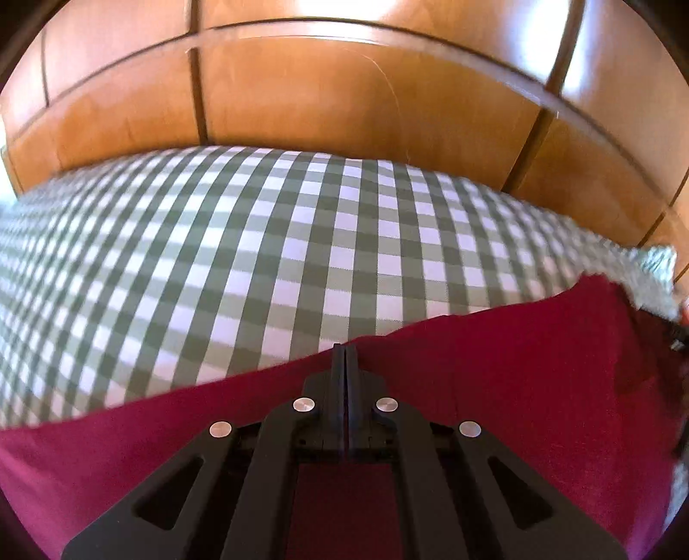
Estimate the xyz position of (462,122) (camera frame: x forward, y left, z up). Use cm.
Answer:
(22.7, -12.7, 18.0)

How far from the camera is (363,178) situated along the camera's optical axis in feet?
0.68

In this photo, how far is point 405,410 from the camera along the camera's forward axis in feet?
0.25

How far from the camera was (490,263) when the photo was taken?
0.17 meters

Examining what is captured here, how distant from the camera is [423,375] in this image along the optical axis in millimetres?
126

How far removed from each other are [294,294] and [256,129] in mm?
223

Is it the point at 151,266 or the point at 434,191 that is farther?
the point at 434,191

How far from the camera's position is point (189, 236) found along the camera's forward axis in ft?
0.52

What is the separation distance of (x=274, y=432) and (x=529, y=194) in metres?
0.38

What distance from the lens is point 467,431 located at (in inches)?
2.52

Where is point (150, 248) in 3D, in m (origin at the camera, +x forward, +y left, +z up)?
(0.151, 0.138, 0.028)

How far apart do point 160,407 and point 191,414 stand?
0.062 ft

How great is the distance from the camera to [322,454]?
65mm

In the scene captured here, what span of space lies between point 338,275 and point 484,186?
0.21m

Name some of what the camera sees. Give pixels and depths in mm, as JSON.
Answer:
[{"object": "dark red garment", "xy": [516, 387], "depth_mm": 125}, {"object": "glossy wooden headboard", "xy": [344, 94], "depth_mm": 218}, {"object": "green-and-white checked pillow", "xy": [258, 267], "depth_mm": 152}]

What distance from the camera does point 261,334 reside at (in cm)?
13.2

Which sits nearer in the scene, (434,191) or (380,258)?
(380,258)

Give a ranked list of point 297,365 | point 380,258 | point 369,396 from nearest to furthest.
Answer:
1. point 369,396
2. point 297,365
3. point 380,258
